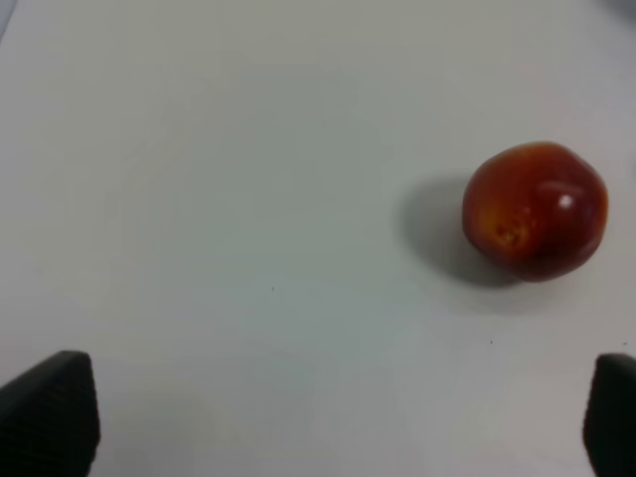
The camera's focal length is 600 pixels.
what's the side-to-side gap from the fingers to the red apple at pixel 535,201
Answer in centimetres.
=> 10.5 centimetres right.
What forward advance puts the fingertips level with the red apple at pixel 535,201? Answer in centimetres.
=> Close to 18.9 centimetres.
